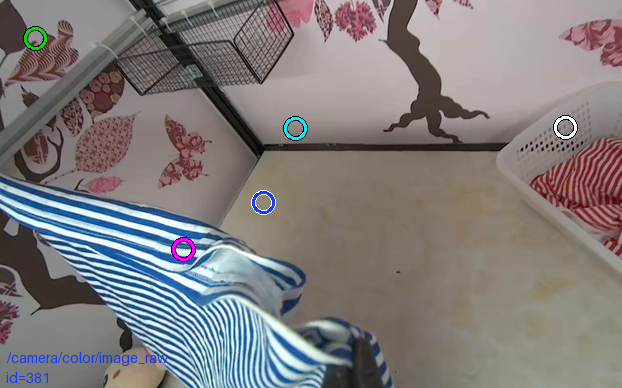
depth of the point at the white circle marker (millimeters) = 533
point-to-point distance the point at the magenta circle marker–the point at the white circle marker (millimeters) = 653
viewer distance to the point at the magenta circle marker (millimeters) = 217
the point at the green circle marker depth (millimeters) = 654
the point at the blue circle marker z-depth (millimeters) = 914
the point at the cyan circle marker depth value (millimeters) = 968
